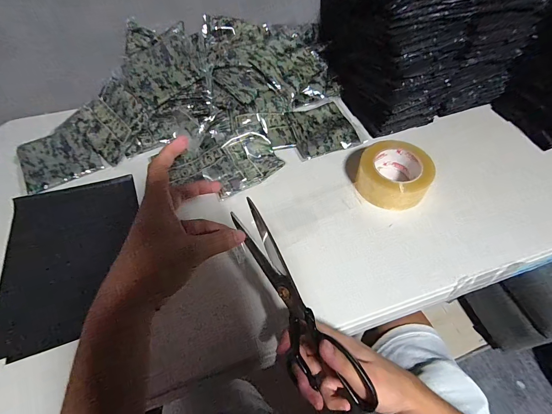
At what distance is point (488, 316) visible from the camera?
1016 mm

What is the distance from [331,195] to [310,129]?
0.162 metres

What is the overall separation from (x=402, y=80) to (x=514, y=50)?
0.778 feet

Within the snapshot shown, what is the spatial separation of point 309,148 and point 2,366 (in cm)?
53.7

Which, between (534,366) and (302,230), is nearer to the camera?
(302,230)

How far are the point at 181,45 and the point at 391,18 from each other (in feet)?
1.188

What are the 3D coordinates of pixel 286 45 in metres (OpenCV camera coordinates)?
(0.022, -0.335, 0.631)

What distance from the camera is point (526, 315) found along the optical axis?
0.879 meters

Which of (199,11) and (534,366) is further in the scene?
(534,366)

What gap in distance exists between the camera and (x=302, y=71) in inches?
24.64

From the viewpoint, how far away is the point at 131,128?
0.534 meters

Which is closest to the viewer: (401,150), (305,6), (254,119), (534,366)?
(401,150)

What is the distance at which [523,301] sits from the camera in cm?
86.7

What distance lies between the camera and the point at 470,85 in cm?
59.6

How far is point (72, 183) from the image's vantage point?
0.535 meters

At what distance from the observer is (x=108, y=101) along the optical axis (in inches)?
22.27

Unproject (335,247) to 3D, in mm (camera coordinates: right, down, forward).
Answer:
(97, 67, 502)

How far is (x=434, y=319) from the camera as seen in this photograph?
1127 mm

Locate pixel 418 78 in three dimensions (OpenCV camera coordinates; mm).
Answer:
(252, -227, 538)

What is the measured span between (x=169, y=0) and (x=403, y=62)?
1.476 ft

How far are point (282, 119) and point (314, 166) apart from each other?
0.125m

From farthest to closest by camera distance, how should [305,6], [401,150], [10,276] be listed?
[305,6] > [401,150] > [10,276]

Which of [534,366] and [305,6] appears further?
[534,366]
